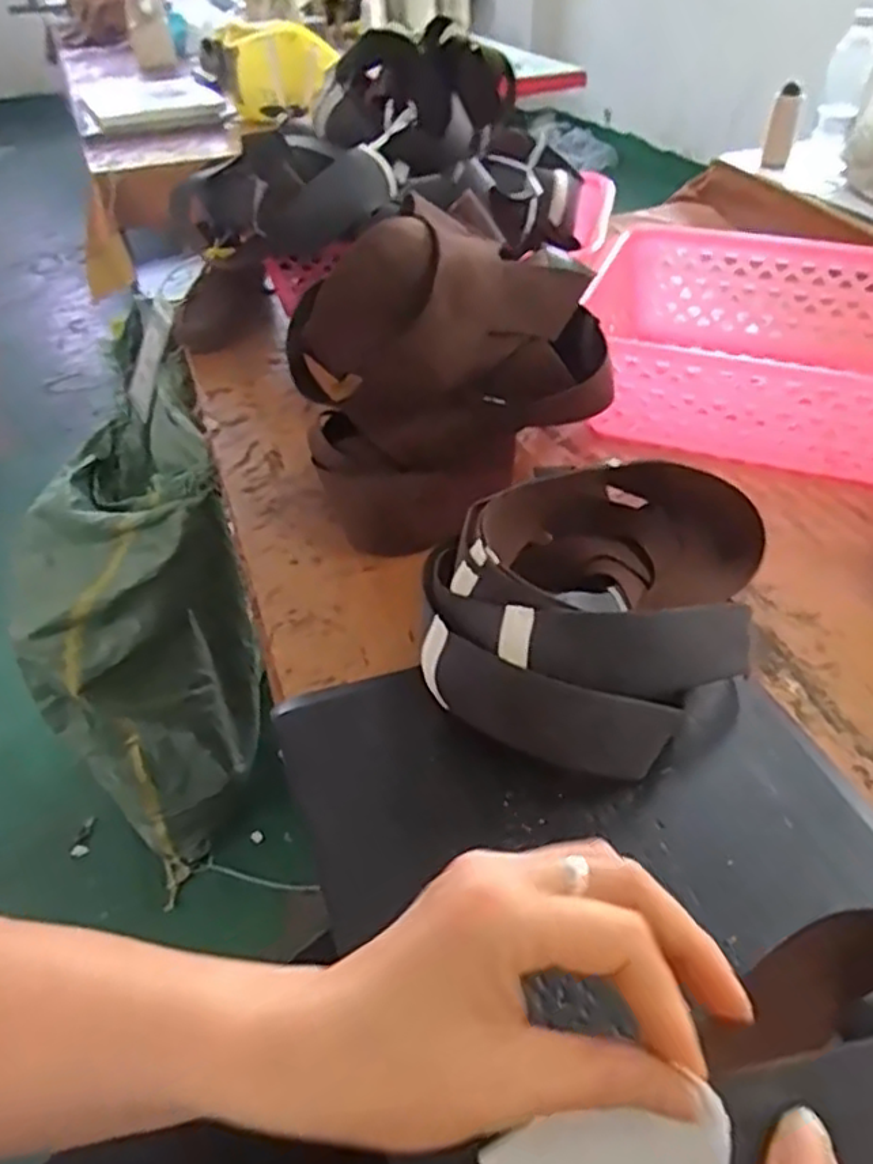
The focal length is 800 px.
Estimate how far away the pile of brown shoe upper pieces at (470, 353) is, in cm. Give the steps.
Opposite edges: (326, 494), (592, 271)
Physical size: about 28.9 cm
Size in pixels = sqrt((592 - 326)^2 + (494 - 271)^2) = 347 px
Depth = focal length * physical size / size in pixels = 800 * 28.9 / 347 = 66.6 cm
